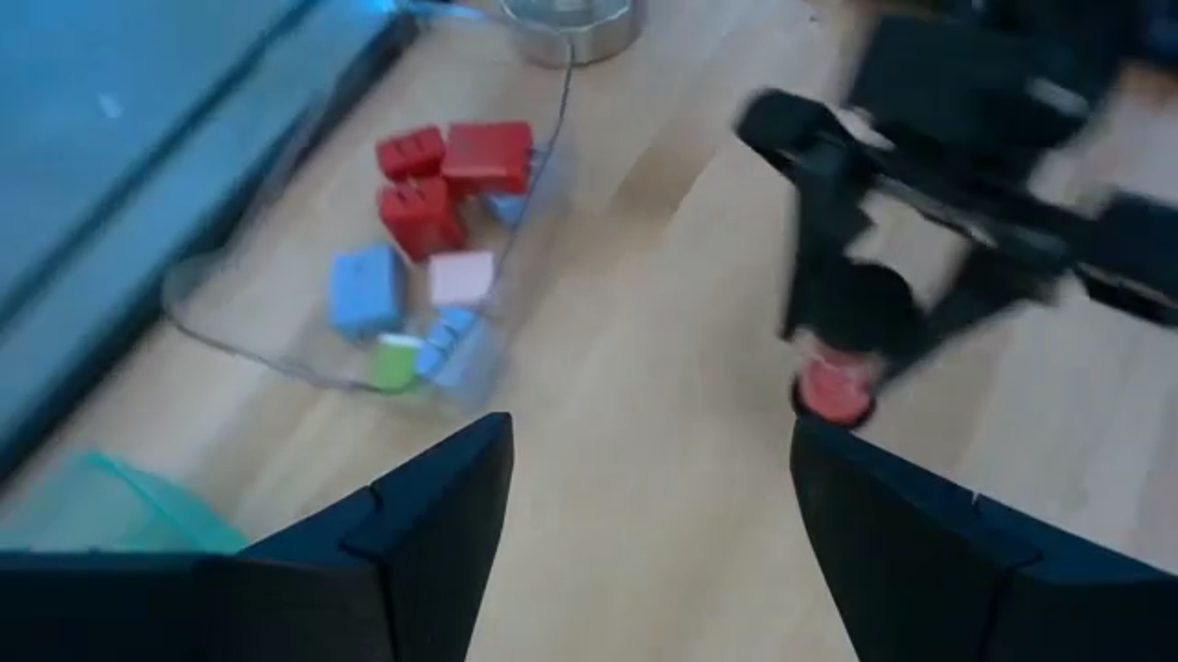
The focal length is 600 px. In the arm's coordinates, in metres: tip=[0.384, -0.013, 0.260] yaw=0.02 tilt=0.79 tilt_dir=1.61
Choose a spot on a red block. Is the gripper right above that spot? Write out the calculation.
Red block: at (415, 205)
Spot straight below the gripper: (623, 560)
Error right in the picture ~ -0.133 m
Error up in the picture ~ 0.214 m
Picture right, in the arm's axes = (cos(yaw), sin(yaw)) = (cos(0.02), sin(0.02)) = (1.000, 0.020)
Picture up, in the arm's axes = (-sin(yaw), cos(yaw)) = (-0.020, 1.000)
Move = error right * picture right + error up * picture up = -0.133 * (1.000, 0.020) + 0.214 * (-0.020, 1.000) = (-0.137, 0.211) m
Goal = tip + move = (0.384, -0.013) + (-0.137, 0.211) = (0.247, 0.198) m
Length of the move = sqrt((-0.137)**2 + 0.211**2) = 0.252 m
Lined up (within 0.02 m)? 0.252 >= 0.02, so no
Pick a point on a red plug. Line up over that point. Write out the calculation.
Red plug: at (488, 148)
Spot straight below the gripper: (623, 560)
Error right in the picture ~ -0.087 m
Error up in the picture ~ 0.258 m
Picture right, in the arm's axes = (cos(yaw), sin(yaw)) = (cos(0.02), sin(0.02)) = (1.000, 0.020)
Picture up, in the arm's axes = (-sin(yaw), cos(yaw)) = (-0.020, 1.000)
Move = error right * picture right + error up * picture up = -0.087 * (1.000, 0.020) + 0.258 * (-0.020, 1.000) = (-0.092, 0.256) m
Goal = tip + move = (0.384, -0.013) + (-0.092, 0.256) = (0.292, 0.243) m
Length of the move = sqrt((-0.092)**2 + 0.256**2) = 0.272 m
Lined up to begin with (within 0.02 m)? 0.272 >= 0.02, so no
